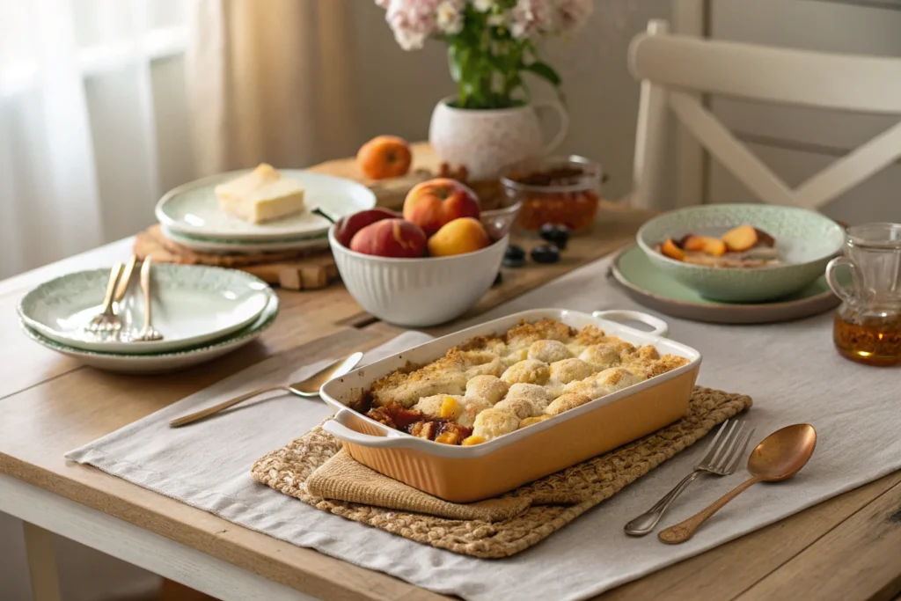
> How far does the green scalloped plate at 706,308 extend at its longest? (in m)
0.23 m
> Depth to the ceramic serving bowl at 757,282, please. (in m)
1.71 m
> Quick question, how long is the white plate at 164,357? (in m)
0.23 m
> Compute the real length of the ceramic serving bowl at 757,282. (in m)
0.21 m
